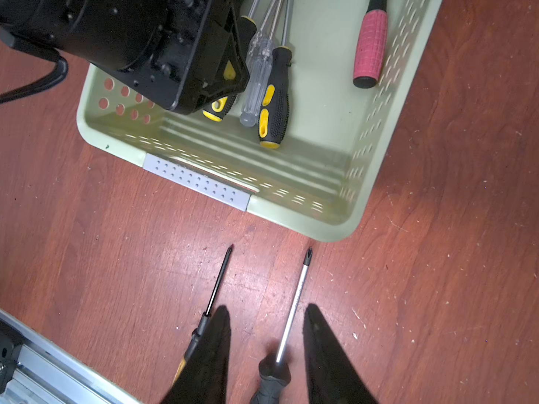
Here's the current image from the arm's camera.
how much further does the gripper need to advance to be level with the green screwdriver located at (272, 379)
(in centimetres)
5.8

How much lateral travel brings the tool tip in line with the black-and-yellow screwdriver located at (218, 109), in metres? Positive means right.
-0.052

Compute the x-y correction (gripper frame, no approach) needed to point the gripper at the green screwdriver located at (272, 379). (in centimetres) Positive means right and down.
-0.1, 15.0

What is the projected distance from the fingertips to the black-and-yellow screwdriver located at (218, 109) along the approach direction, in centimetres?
16.6

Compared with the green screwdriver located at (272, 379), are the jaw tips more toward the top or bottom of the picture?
top

